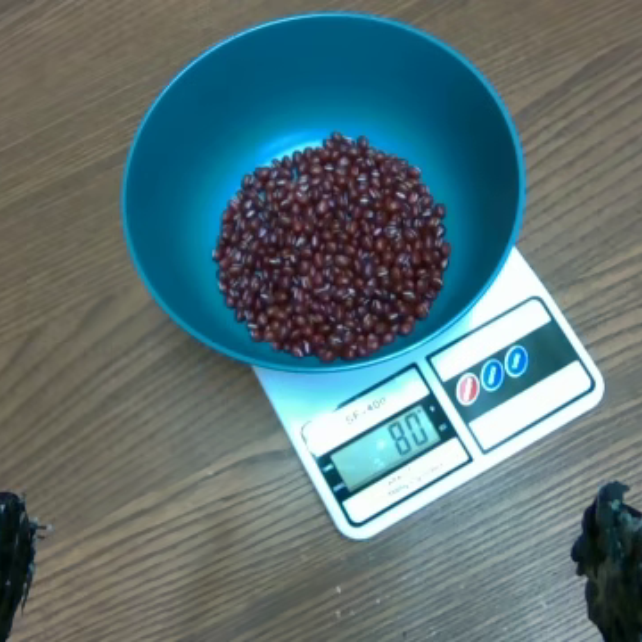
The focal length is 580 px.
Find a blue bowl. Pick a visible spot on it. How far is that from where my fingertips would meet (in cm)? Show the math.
Where the fingertips would meet: at (308, 527), depth ≈ 9.5 cm
Blue bowl: at (318, 74), depth ≈ 28.7 cm
Ahead = object depth − fingertip depth = 28.7 − 9.5 = 19.2 cm
Right of the fingertips ≈ 0.3 cm
Down from the fingertips ≈ -15.7 cm
Distance = √(ahead² + right² + down²) = √(19.2² + 0.3² + (-15.7)²) = 24.8 cm
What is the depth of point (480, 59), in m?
0.37
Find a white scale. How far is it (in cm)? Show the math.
Pixel: (405, 425)
Edges: (300, 459), (563, 320)
Size in the image = √((563 − 300)² + (459 − 320)²) = 297 px
Real size ≈ 15.1 cm
Distance = focal length × real size / size in the image = 580 × 15.1 / 297 = 29.5 cm
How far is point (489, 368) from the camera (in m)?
0.29
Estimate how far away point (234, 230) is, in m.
0.30
